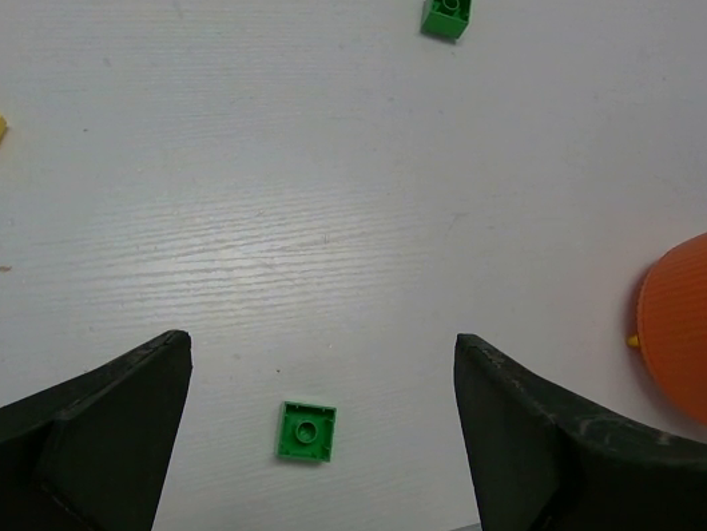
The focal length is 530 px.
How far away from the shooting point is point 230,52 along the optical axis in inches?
14.84

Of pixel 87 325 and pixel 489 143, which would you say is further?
pixel 489 143

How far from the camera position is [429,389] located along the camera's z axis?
0.353m

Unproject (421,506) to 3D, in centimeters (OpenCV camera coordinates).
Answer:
(4.4, 15.5, 33.3)

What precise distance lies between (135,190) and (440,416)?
250 millimetres

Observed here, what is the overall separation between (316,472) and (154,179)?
0.216 meters

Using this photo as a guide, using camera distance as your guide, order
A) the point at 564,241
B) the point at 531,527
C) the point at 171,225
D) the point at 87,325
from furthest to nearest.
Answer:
1. the point at 564,241
2. the point at 171,225
3. the point at 87,325
4. the point at 531,527

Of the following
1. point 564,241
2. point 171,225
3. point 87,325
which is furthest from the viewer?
point 564,241

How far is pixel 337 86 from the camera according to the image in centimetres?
39.1

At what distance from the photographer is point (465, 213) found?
391mm

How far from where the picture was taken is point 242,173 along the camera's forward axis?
358 millimetres

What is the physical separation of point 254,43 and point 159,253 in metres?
0.170

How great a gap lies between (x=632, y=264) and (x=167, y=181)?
13.90 inches

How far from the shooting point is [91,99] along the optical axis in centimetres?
34.5

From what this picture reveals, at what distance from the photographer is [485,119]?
41.4cm

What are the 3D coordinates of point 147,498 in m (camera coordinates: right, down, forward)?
(-0.047, 0.053, 0.116)

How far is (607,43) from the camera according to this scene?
462 millimetres

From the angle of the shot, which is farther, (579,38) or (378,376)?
(579,38)

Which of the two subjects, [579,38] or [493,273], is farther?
[579,38]

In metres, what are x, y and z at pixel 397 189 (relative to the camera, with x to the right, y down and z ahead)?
(0.032, -0.055, 0.382)

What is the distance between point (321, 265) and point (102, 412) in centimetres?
26.5

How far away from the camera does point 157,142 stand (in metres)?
0.349

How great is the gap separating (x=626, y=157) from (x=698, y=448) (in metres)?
0.422
